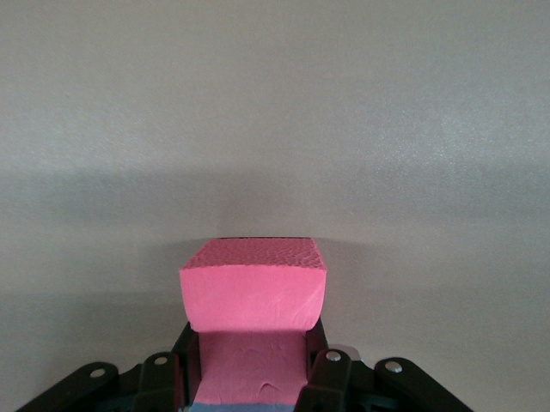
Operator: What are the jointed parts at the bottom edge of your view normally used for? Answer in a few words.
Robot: Gripping and holding objects
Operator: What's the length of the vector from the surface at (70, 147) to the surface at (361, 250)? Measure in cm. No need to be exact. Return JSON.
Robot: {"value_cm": 18}
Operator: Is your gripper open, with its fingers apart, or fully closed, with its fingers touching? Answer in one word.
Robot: Open
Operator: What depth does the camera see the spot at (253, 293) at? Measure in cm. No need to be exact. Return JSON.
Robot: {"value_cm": 13}
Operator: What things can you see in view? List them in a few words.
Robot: Pink foam-like block, black gripper fingers, grey surface, a bit of blue
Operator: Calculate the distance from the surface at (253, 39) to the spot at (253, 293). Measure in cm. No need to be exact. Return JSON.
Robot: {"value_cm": 14}
